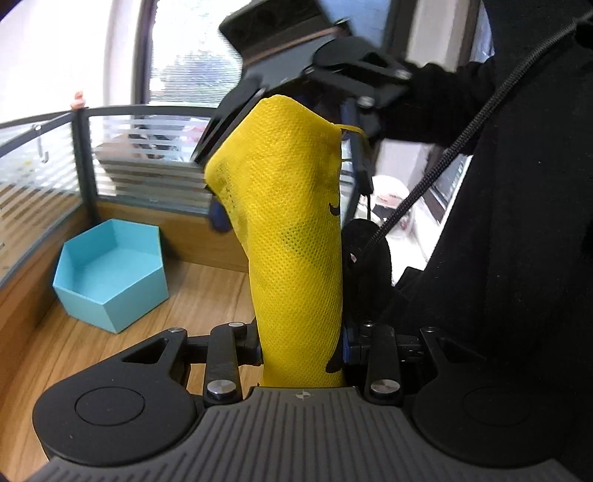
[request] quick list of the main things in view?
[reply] Yellow fabric item, blue hexagonal tray, black grippers, wooden surface, railing, window
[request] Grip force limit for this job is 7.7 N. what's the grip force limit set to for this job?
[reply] The grip force limit is 7.7 N.
[request] Distance of the spot at pixel x=189, y=308 from camera < 0.2 m?
[reply] no
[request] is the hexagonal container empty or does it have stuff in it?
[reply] The hexagonal container looks empty.
[request] Camera-to-rolled yellow shopping bag at x=297, y=237 range (metres)? Tell me briefly.
[reply] 0.09 m, roughly.
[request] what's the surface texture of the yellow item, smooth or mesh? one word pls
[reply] Mesh
